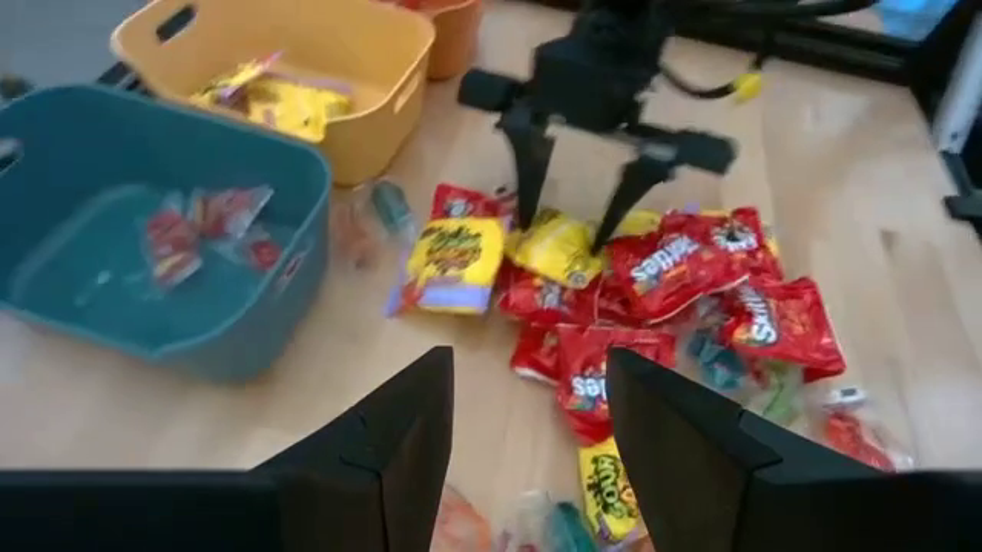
- Hey, quick one: is the teal bin at pixel (103,151) or the yellow packet at pixel (547,250) closer to the gripper's fingertips?
= yellow packet
- In this gripper-camera view, which is farther from the fingertips: the red packet at pixel (775,327) or the yellow bin at pixel (353,40)?
= yellow bin
